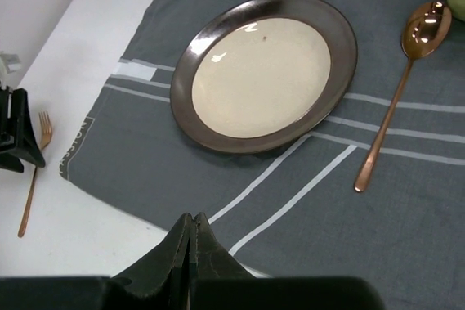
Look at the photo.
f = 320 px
Operator: the plate, width
(Unit: centimeters)
Robot: Approx. 21.8 centimetres.
Operator: Which is the more faraway one, the plate or the spoon?
Robot: The plate.
Operator: how far between the spoon near 426,29 and the plate near 267,69
(Unit: centimeters)
Robot: Approx. 16.3 centimetres.
